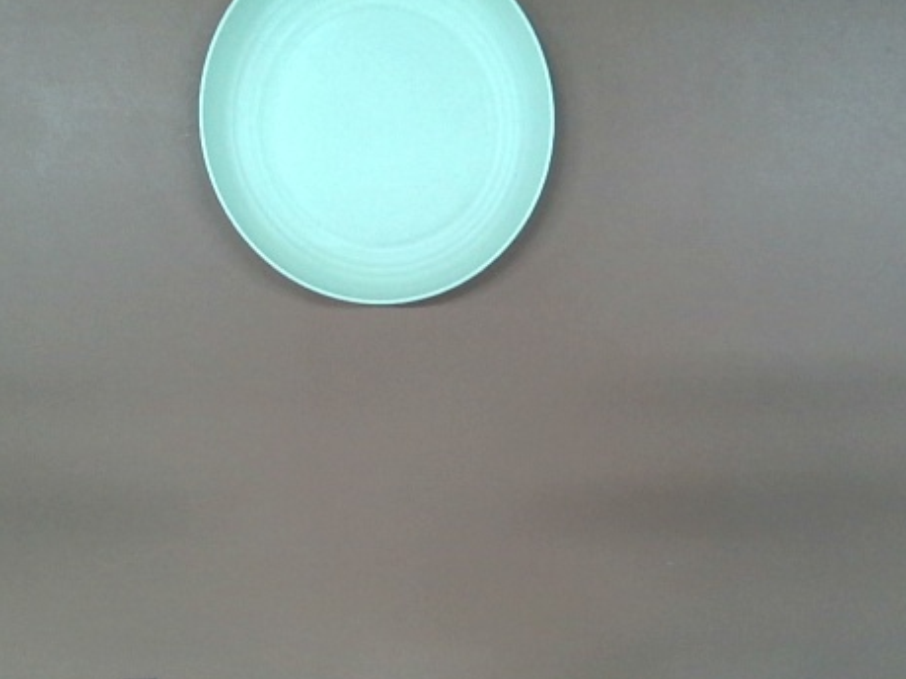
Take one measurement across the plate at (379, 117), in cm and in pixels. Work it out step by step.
True size ≈ 23.0 cm
Edge pixels: (200, 126), (553, 126)
Size in pixels = 553 - 200 = 353 px
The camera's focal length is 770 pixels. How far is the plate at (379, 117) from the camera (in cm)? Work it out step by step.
Distance = focal length · true size / size in pixels = 770 · 23.0 / 353 = 50.2 cm
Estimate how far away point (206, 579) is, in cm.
59.5
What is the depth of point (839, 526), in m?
0.576
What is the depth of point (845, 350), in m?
0.542
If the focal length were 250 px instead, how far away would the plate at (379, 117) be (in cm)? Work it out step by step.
Distance = focal length · true size / size in pixels = 250 · 23.0 / 353 = 16.3 cm
